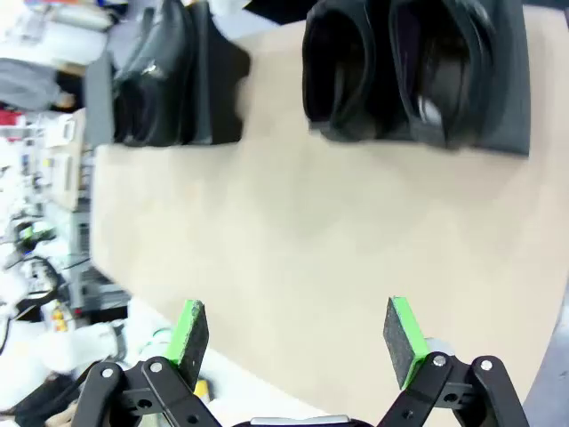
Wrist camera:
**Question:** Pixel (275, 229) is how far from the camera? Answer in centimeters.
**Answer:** 48.0 centimetres

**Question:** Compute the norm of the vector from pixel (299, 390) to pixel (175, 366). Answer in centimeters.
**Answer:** 42.0 centimetres

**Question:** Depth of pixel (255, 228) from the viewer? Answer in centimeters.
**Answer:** 50.3 centimetres

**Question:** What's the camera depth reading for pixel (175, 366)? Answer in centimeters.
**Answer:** 9.5 centimetres

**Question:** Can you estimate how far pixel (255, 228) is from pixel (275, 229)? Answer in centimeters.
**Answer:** 3.9 centimetres

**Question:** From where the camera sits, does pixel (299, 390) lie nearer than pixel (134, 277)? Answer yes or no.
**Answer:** yes

